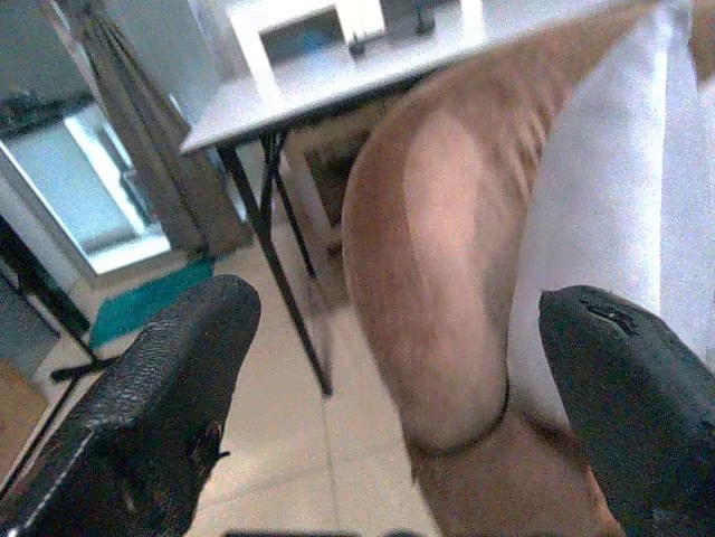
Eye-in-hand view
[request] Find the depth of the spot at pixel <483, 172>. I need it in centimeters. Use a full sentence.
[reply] Looking through the camera, the spot at pixel <483, 172> is about 63.0cm away.
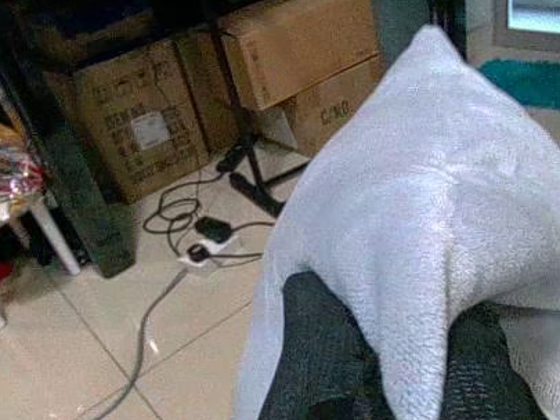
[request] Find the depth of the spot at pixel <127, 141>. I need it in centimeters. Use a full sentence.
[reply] Looking through the camera, the spot at pixel <127, 141> is about 158.0cm away.
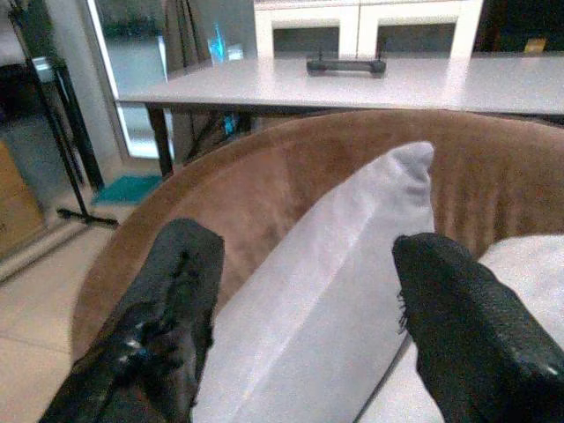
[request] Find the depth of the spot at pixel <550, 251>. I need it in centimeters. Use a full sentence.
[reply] Looking through the camera, the spot at pixel <550, 251> is about 29.7cm away.
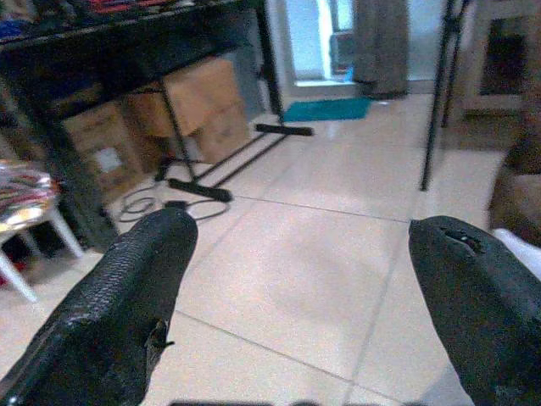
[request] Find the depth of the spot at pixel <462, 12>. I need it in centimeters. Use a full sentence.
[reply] Looking through the camera, the spot at pixel <462, 12> is about 99.6cm away.
